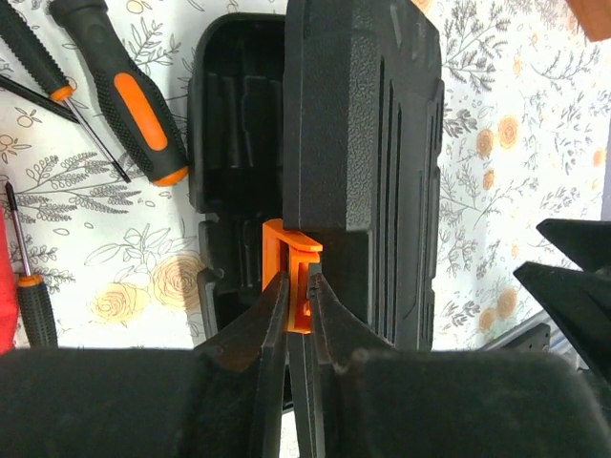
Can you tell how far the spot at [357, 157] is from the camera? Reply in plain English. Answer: The range from the camera to the spot at [357, 157] is 5.8 inches.
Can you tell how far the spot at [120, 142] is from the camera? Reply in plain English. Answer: The range from the camera to the spot at [120, 142] is 7.6 inches.
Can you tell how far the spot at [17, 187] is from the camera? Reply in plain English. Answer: The range from the camera to the spot at [17, 187] is 7.3 inches.
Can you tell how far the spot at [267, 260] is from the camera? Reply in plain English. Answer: The range from the camera to the spot at [267, 260] is 6.2 inches.
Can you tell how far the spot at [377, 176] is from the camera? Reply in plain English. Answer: The range from the camera to the spot at [377, 176] is 6.3 inches.
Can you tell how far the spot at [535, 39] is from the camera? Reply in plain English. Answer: The range from the camera to the spot at [535, 39] is 15.3 inches.
